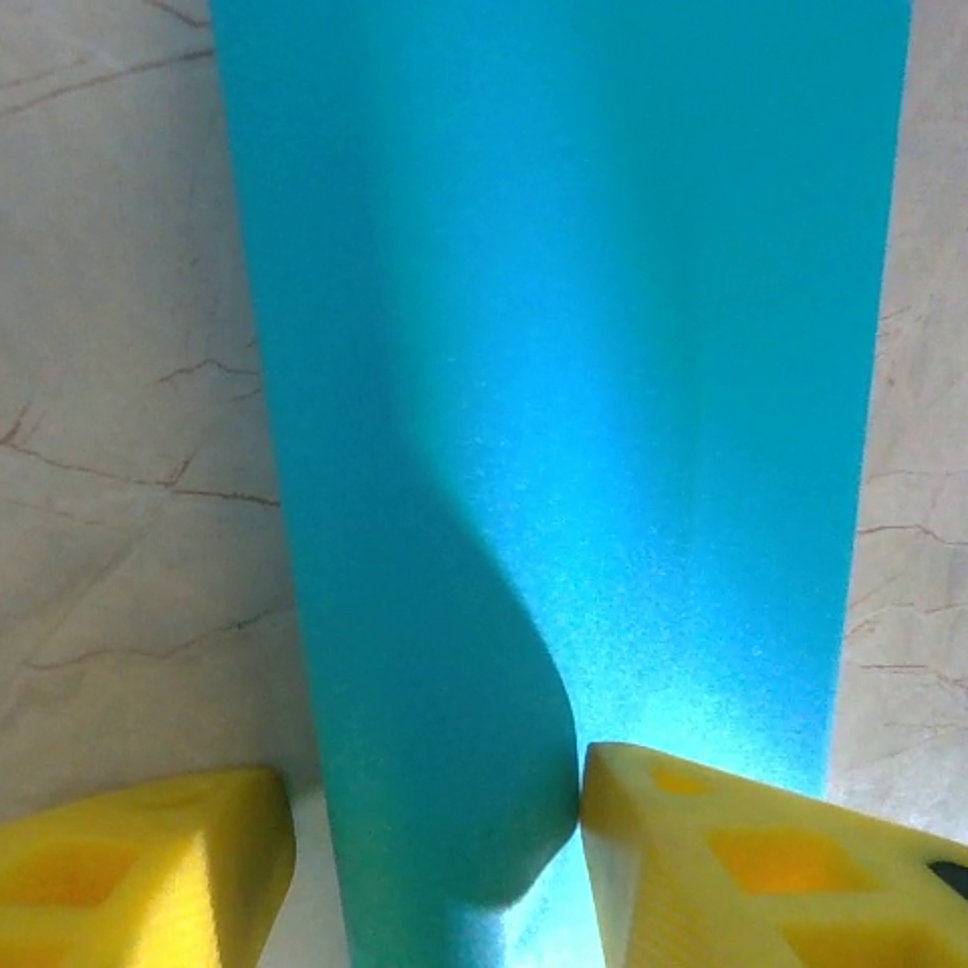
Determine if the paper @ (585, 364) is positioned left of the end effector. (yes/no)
No
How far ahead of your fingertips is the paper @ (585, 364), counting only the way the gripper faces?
1.2 centimeters
